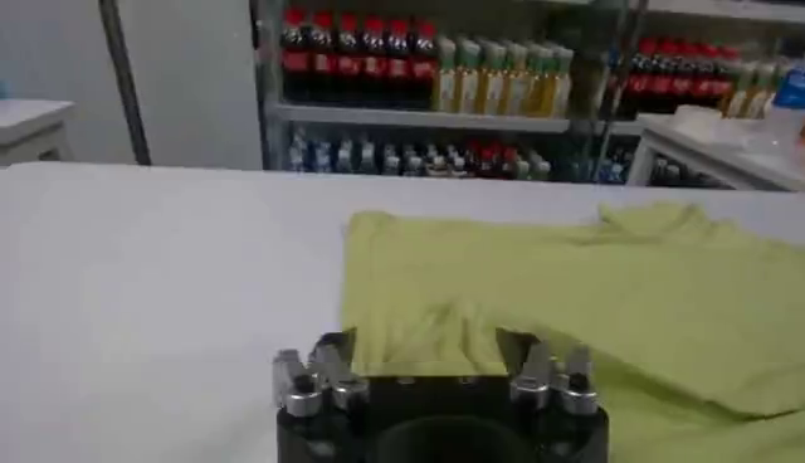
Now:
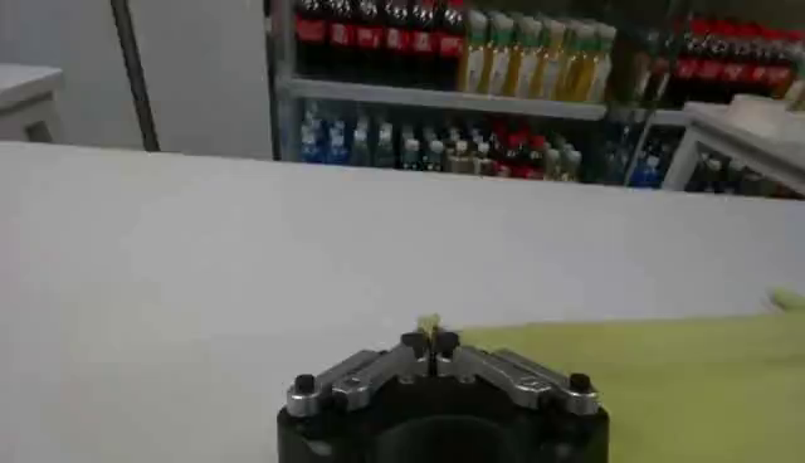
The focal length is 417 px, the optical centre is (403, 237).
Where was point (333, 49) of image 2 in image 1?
[317, 77]
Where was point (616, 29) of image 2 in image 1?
[573, 51]
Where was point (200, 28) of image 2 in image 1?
[192, 61]
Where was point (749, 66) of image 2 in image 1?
[693, 80]
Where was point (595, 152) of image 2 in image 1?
[563, 162]
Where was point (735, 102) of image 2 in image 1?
[678, 112]
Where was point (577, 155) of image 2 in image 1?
[547, 165]
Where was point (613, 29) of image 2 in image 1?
[570, 51]
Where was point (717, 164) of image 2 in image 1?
[676, 170]
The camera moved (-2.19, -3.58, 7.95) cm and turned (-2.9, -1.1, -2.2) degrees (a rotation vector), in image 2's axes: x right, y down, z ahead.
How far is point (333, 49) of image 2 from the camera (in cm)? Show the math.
Same point in image 1: (317, 77)
Lens distortion: small
Corrected for the turn = (317, 77) rotated by (2.9, 1.1, 2.2) degrees = (330, 50)
Shift in x = 330 - 333 = -3 px, too small to triangulate
Depth ≈ 107.3 cm
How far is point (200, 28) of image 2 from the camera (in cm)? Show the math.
Same point in image 1: (192, 61)
Lens distortion: small
Corrected for the turn = (192, 61) rotated by (2.9, 1.1, 2.2) degrees = (205, 29)
Shift in x = 205 - 200 = 5 px, too small to triangulate
Depth ≈ 149.3 cm
